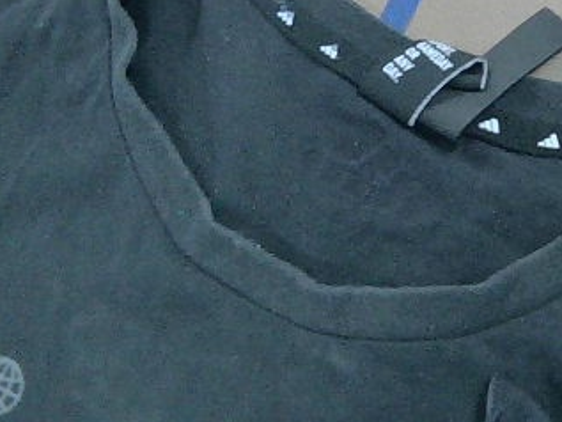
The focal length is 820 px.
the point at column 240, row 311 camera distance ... 0.26 m
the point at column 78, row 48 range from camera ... 0.28 m
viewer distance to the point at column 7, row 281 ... 0.28 m
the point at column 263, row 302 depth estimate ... 0.25 m
